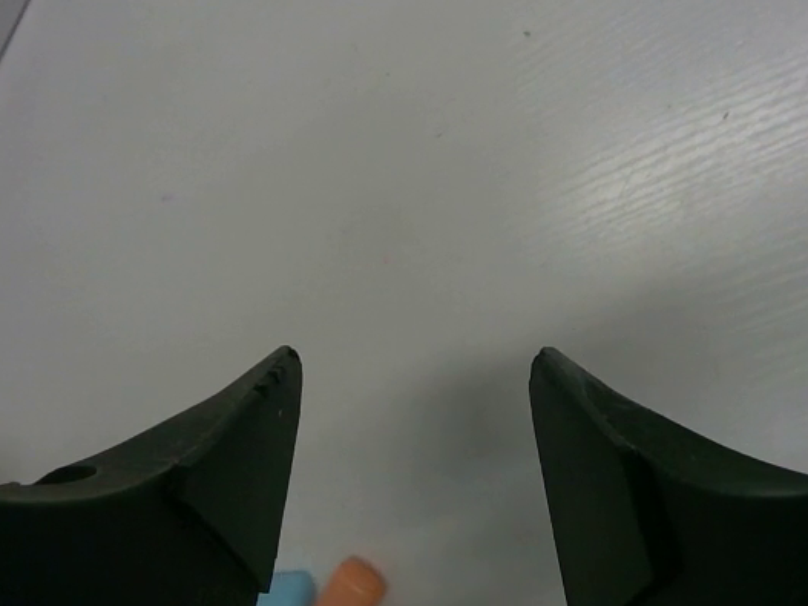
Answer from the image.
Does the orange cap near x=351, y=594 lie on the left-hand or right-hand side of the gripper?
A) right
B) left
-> B
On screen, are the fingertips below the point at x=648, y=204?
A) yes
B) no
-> A
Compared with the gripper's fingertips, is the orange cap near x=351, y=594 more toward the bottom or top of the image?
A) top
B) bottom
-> B
